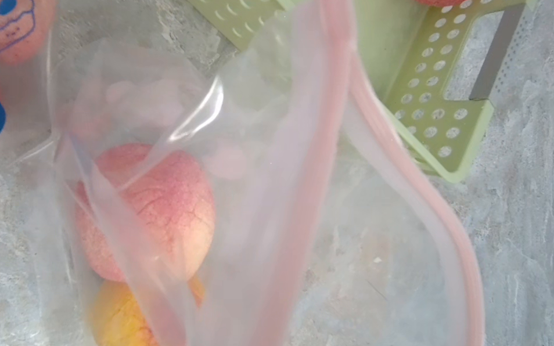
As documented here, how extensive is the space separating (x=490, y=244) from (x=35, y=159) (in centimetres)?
44.4

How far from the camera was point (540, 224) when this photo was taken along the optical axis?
51.3 centimetres

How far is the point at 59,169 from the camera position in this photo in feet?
0.651

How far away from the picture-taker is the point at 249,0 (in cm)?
20.5

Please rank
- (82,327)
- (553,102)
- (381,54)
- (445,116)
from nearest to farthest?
(82,327) < (445,116) < (381,54) < (553,102)

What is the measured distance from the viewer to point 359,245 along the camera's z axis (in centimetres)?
34.5

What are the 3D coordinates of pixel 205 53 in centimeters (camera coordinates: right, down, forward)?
(-4.8, -7.3, 24.8)

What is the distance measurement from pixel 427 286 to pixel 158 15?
331 mm

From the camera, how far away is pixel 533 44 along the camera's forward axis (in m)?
0.479

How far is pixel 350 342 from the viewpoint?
1.137ft

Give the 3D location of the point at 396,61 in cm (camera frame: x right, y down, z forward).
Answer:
(10.0, -9.1, 35.5)

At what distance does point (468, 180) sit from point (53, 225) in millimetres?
383

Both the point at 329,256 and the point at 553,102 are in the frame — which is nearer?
the point at 329,256

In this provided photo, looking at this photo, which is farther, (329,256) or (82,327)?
(329,256)

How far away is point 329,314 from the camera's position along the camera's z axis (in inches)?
13.02

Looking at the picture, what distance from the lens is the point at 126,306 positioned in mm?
179

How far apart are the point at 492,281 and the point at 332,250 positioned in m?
0.232

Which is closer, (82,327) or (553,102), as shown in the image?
(82,327)

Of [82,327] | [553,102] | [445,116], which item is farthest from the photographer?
[553,102]

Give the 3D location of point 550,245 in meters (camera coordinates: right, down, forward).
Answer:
(0.321, 0.080, 0.532)

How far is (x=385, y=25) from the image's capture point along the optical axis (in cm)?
34.5

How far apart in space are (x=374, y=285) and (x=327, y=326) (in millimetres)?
56

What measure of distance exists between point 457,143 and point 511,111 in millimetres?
210
